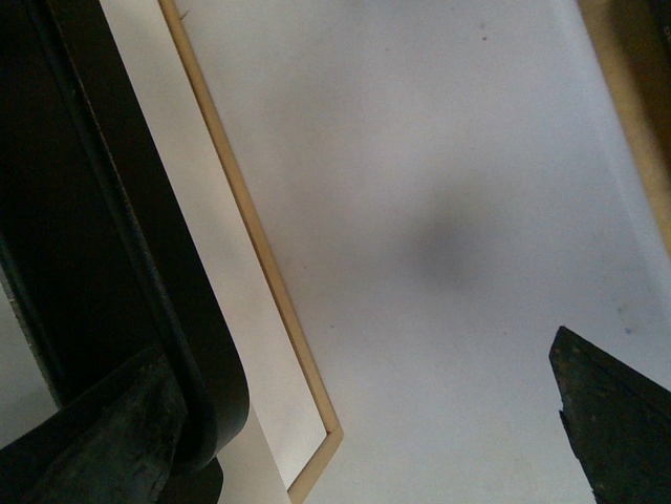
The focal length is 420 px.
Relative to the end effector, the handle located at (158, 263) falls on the left.
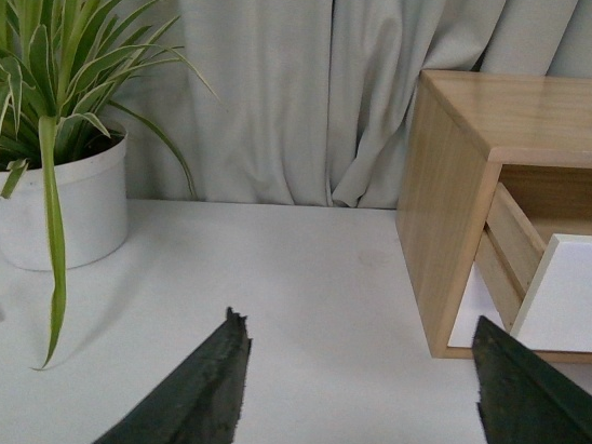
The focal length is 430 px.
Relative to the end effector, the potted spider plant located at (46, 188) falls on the left.
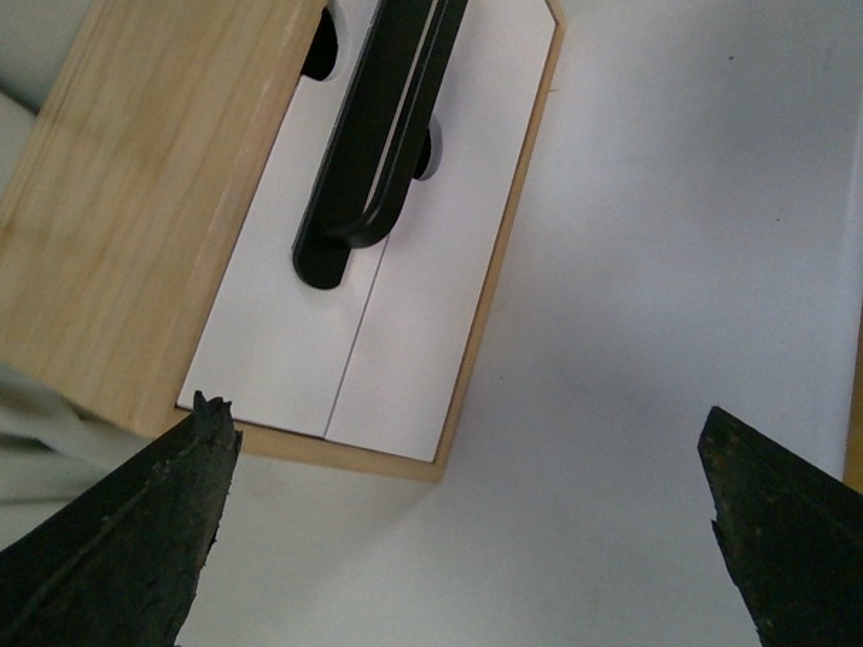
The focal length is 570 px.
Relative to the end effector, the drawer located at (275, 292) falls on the left.
